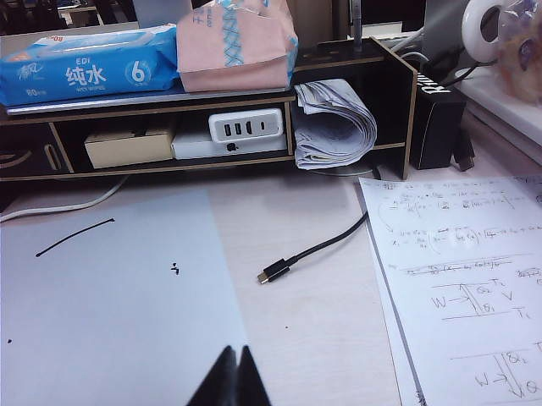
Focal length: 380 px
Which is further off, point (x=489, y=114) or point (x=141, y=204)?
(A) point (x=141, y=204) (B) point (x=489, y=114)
B
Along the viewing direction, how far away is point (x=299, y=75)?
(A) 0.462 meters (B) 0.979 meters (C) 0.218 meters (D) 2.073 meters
A
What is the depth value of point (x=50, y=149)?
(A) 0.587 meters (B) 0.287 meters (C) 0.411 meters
C
